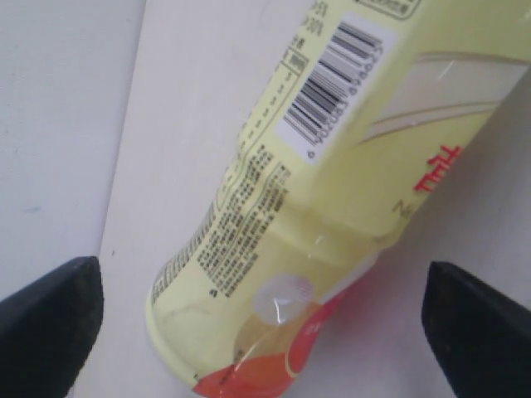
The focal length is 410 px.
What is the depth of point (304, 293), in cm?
12.3
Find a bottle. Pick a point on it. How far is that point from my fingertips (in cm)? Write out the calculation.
Where the fingertips would meet: pixel (269, 289), depth ≈ 12.0 cm
Bottle: pixel (380, 91), depth ≈ 9.9 cm
Forward = object depth - fingertip depth = 9.9 - 12.0 = -2.1 cm
Right of the fingertips ≈ 2.7 cm
Down from the fingertips ≈ -5.3 cm
Straight-line distance = √(forward² + right² + down²) = √((-2.1)² + 2.7² + (-5.3)²) = 6.3 cm
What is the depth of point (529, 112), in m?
0.13
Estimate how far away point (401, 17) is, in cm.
9.5
